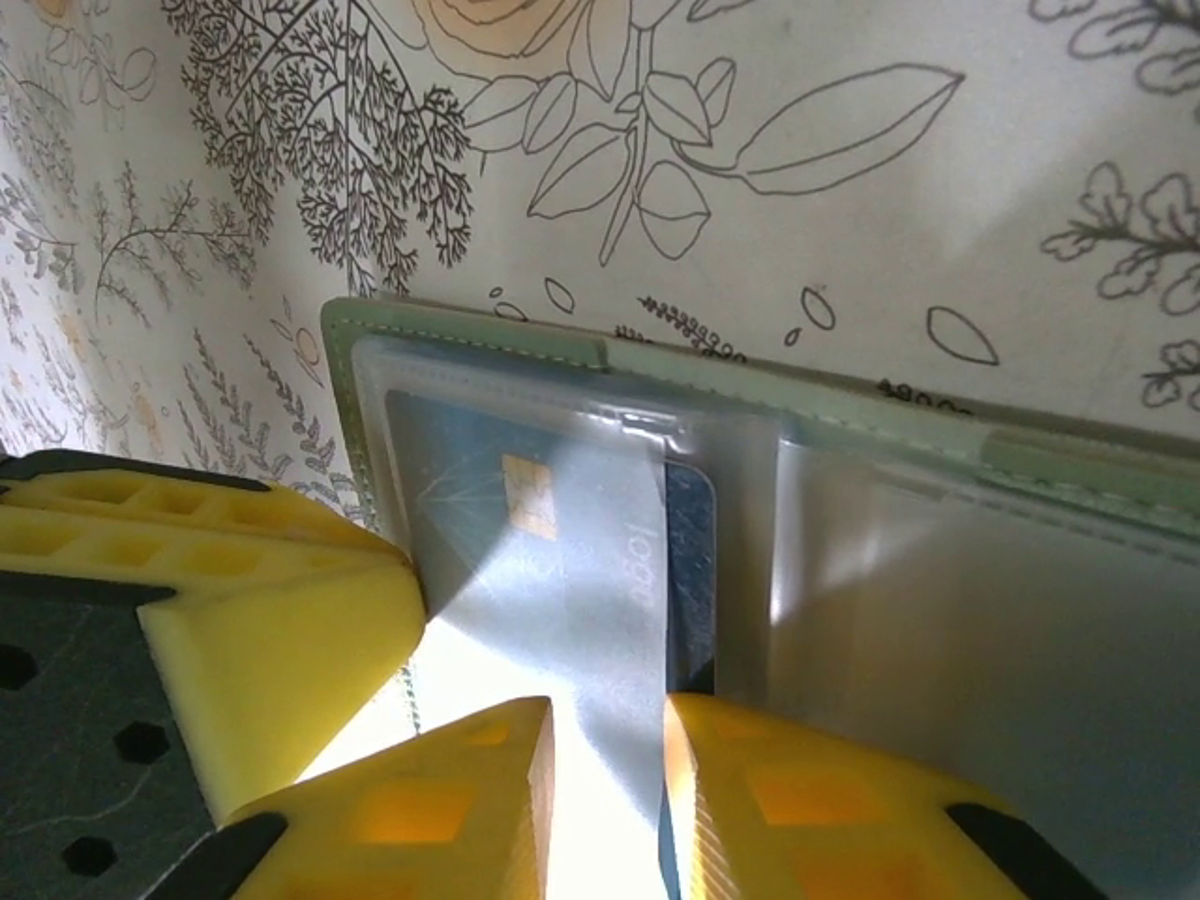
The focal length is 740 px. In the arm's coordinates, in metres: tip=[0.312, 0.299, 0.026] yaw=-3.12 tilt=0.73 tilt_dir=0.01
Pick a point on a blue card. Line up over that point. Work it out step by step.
Blue card: pixel (692, 565)
Spot straight below the gripper: (653, 694)
Error right in the picture ≈ 0.005 m
Error up in the picture ≈ 0.023 m
Picture right, in the arm's axes = (cos(yaw), sin(yaw)) = (cos(-3.12), sin(-3.12)) = (-1.000, -0.022)
Picture up, in the arm's axes = (-sin(yaw), cos(yaw)) = (0.022, -1.000)
Move = error right · picture right + error up · picture up = 0.005 · (-1.000, -0.022) + 0.023 · (0.022, -1.000) = (-0.004, -0.023) m
New position = tip + move = (0.312, 0.299) + (-0.004, -0.023) = (0.308, 0.276) m
Length of the move = √((-0.004)² + (-0.023)²) = 0.023 m
Lined up already (within 0.02 m)? 0.023 ≥ 0.02, so no
